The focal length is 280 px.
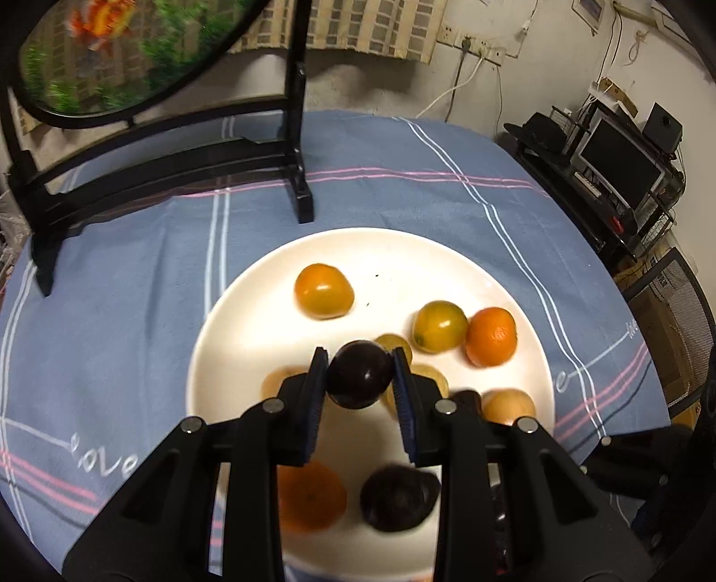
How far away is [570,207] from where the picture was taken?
0.750 m

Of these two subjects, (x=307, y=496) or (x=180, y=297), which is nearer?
(x=307, y=496)

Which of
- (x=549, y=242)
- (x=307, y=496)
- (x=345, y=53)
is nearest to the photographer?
(x=307, y=496)

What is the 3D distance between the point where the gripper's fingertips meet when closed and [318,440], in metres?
0.072

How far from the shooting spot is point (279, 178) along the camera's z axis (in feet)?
1.011

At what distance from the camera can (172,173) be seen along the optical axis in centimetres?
22.9

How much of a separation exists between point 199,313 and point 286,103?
212mm

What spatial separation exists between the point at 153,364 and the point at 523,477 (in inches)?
8.82

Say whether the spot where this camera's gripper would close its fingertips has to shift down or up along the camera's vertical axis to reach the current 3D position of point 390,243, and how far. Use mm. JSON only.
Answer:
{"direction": "up", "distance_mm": 69}

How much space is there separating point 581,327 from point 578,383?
0.071 metres

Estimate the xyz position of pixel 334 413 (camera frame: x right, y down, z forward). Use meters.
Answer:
(-0.015, 0.084, 0.165)

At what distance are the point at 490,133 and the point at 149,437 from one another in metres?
1.427

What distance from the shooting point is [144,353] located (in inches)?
6.24

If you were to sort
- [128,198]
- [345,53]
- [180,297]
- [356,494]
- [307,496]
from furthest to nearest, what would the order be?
1. [345,53]
2. [128,198]
3. [180,297]
4. [356,494]
5. [307,496]

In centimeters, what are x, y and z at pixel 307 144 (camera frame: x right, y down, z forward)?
(-7.0, -19.6, 34.8)

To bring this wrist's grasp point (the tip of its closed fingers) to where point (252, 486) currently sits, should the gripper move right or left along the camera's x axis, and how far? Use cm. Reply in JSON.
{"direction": "left", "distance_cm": 2.3}

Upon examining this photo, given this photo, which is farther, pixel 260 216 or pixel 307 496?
pixel 260 216

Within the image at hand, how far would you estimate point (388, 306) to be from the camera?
0.722 ft

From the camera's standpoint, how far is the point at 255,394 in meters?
0.160

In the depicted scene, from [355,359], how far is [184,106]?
3.194 ft

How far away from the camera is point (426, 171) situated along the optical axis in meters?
0.338

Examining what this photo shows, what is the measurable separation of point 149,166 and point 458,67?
3.462 ft

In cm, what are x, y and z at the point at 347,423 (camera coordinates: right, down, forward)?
(-0.7, 9.1, 16.3)

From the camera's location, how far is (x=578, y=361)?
21.1cm

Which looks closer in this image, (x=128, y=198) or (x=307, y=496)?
(x=307, y=496)

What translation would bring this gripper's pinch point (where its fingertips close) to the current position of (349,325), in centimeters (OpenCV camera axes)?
(-0.6, -0.4, 7.4)

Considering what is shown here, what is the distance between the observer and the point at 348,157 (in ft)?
1.099
